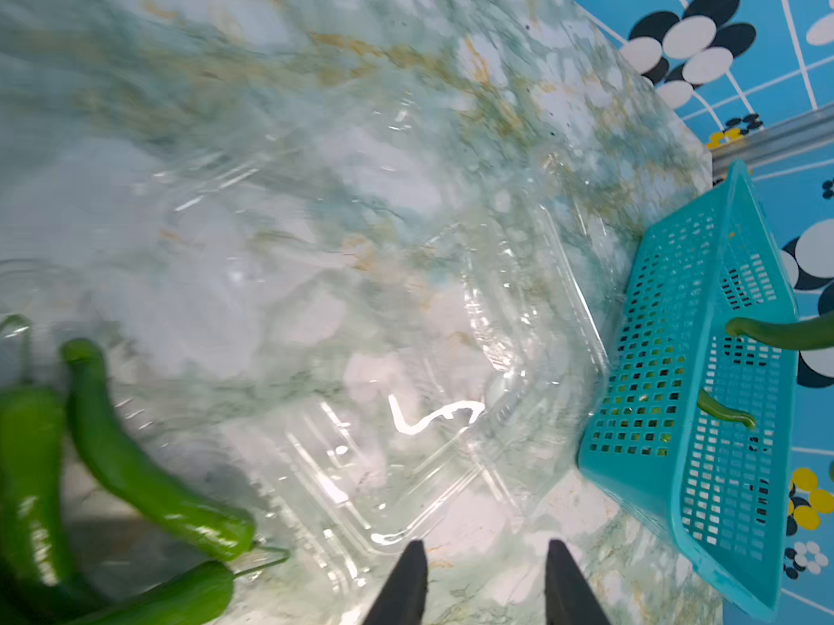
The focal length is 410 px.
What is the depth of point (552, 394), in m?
0.35
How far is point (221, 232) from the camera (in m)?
0.19
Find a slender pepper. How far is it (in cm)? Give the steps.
Pixel: (25, 464)
Endpoints: (11, 389), (61, 620)
Span in pixels = √((61 − 11)² + (620 − 389)²) = 236 px
True span ≈ 7.7 cm
Depth = focal length × true span / span in pixels = 410 × 7.7 / 236 = 13.4 cm
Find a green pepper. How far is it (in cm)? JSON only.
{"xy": [214, 527], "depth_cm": 16.6}
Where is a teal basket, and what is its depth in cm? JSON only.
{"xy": [731, 527], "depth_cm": 43.0}
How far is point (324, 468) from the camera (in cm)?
21.8
